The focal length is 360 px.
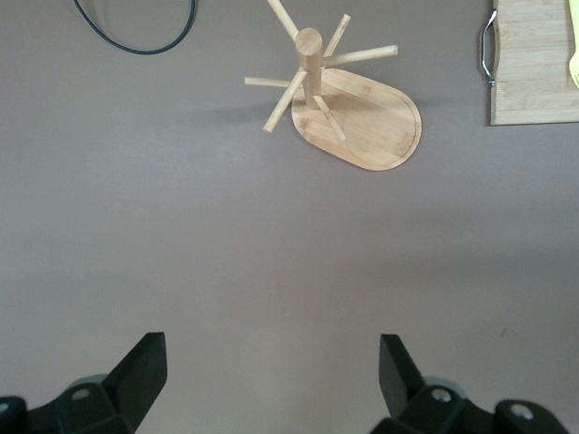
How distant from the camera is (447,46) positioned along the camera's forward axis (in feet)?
1.911

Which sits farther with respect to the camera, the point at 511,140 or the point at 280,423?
the point at 280,423

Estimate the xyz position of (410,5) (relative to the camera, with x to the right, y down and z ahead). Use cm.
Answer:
(19.6, -34.3, 58.0)

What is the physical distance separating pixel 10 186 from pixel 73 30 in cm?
30.1

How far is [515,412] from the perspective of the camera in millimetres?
94

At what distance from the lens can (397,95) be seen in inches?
23.15

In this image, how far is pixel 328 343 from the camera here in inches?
25.76

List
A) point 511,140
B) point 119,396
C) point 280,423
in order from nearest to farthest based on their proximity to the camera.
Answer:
point 119,396 < point 511,140 < point 280,423

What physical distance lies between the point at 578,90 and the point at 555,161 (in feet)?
0.368

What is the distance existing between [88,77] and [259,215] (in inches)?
15.10

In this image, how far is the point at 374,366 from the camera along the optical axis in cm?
65.2

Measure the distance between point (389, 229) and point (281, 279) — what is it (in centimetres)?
20.8

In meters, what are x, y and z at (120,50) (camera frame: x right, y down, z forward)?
(-0.291, -0.287, 0.625)

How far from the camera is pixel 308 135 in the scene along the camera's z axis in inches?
23.87

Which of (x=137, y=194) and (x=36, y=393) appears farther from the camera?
(x=36, y=393)

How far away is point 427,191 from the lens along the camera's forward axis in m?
0.611

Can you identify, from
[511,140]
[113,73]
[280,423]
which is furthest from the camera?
[280,423]

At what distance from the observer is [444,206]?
0.611 m

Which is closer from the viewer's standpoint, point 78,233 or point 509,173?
point 509,173

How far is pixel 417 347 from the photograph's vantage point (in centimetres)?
64.2

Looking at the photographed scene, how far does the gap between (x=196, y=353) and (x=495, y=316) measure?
542mm

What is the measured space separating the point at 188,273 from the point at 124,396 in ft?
1.835

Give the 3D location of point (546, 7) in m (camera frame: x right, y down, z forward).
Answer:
(0.395, -0.322, 0.549)
